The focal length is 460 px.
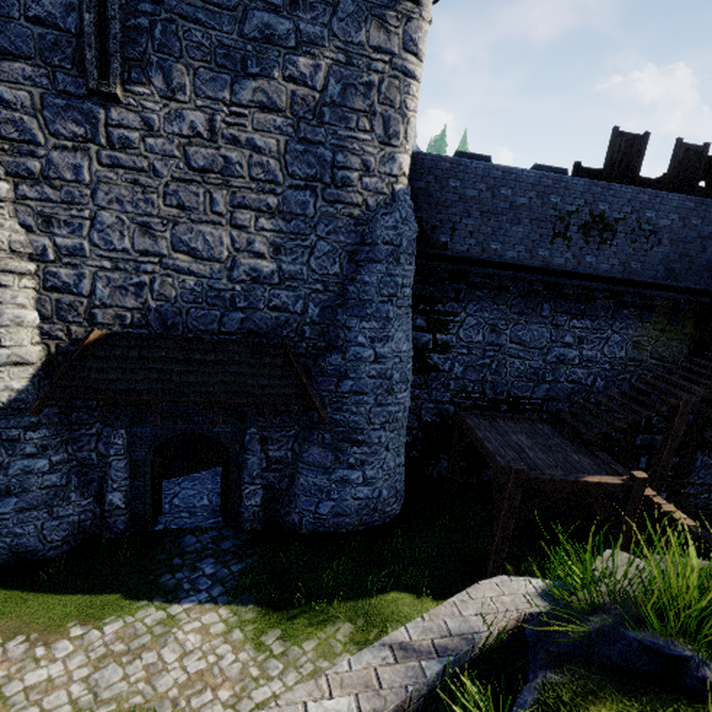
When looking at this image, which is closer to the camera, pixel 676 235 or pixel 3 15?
pixel 3 15

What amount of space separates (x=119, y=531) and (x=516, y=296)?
42.9 feet

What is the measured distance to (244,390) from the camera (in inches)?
436

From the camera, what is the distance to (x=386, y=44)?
10664 millimetres

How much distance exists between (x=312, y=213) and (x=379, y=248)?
179 cm

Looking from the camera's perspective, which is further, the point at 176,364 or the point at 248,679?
the point at 176,364

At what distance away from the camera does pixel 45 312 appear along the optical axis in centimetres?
1040

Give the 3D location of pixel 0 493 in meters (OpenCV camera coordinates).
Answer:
(-7.83, 3.07, 10.36)

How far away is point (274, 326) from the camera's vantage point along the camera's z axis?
11665 mm

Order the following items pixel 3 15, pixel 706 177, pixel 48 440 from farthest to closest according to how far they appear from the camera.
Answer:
1. pixel 706 177
2. pixel 48 440
3. pixel 3 15

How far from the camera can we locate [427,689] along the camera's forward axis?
3411 millimetres

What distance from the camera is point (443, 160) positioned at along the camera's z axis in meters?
13.0

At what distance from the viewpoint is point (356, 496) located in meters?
12.2

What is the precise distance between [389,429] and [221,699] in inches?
270

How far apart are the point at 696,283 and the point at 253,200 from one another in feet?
44.3

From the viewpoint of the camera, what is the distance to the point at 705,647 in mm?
2812

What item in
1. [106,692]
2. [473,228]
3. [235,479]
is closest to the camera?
[106,692]

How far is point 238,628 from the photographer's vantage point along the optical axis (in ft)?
30.9

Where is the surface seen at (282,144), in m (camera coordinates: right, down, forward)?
(-1.62, -4.67, 10.67)

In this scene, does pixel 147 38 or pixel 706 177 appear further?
pixel 706 177

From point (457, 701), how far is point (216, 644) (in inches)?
298

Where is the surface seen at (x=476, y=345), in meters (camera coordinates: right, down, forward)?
(3.89, -0.29, 14.84)

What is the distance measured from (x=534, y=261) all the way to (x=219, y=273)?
8.96 m
